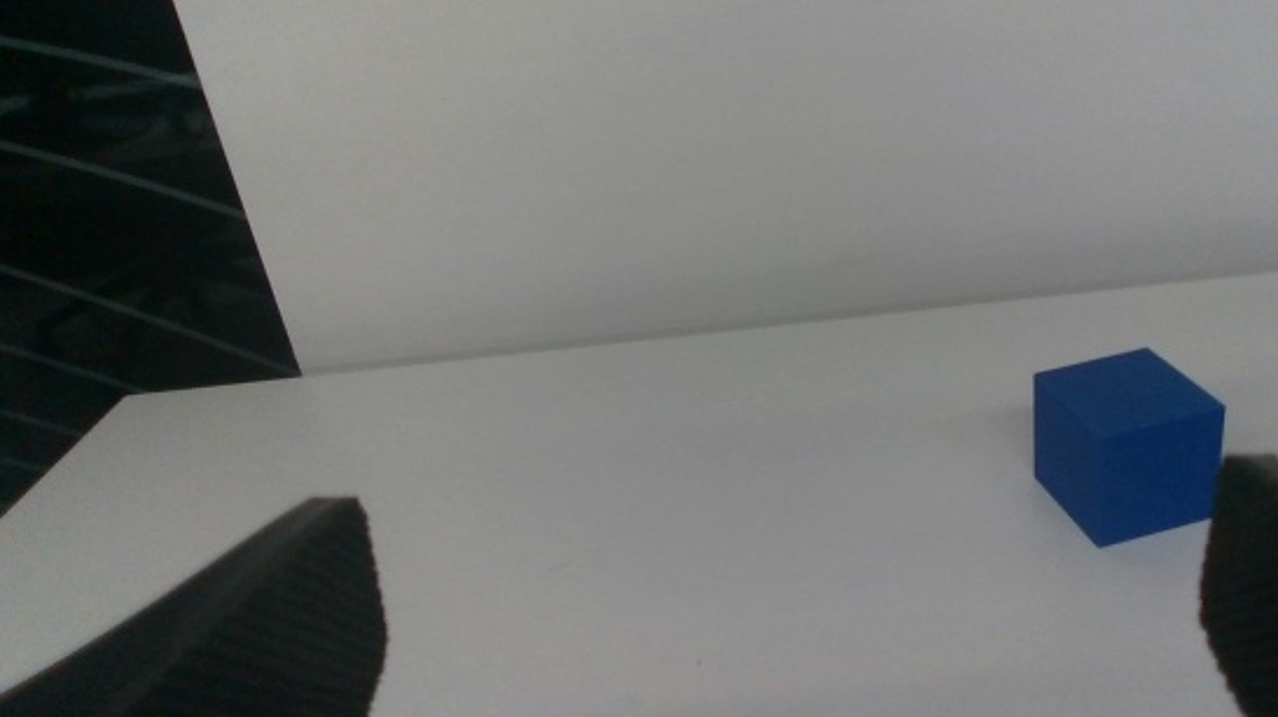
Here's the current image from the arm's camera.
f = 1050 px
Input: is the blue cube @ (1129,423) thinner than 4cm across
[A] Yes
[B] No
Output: [B]
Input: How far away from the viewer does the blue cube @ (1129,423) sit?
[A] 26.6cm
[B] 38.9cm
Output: [B]
